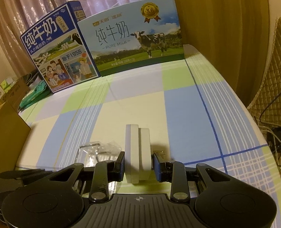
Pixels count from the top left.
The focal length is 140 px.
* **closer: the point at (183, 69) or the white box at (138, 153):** The white box at (138, 153).
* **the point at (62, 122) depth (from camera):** 32.7 cm.
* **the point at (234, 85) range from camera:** 61.5 cm.
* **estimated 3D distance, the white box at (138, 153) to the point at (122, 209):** 7.9 cm.
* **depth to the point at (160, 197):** 5.6 cm.
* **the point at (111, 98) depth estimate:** 34.0 cm.
